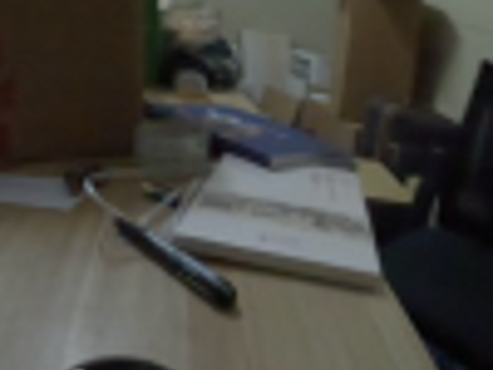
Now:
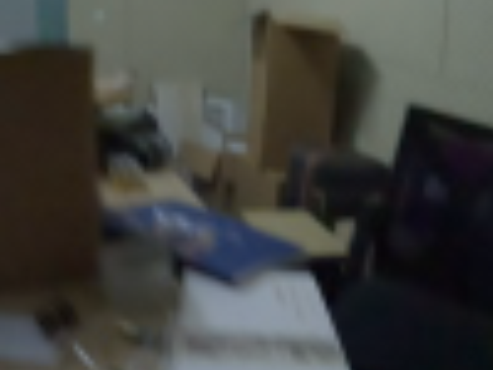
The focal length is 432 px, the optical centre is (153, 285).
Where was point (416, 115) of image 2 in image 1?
[489, 71]
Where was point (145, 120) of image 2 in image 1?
[219, 46]
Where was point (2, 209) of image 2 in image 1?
[46, 78]
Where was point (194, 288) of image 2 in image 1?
[229, 166]
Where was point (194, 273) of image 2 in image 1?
[233, 157]
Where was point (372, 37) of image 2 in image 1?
[454, 1]
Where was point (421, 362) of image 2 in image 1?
[473, 315]
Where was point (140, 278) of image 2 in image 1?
[171, 145]
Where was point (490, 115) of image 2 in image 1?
out of view
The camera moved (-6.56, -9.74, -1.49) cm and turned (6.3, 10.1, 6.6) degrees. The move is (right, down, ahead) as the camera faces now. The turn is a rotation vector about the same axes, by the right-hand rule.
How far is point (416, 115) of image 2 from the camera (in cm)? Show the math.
In image 1: (489, 71)
Lens distortion: too large to triangulate
Estimated depth ≈ 107.5 cm
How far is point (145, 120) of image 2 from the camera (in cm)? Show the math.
In image 1: (219, 46)
Lens distortion: too large to triangulate
Estimated depth ≈ 124.8 cm
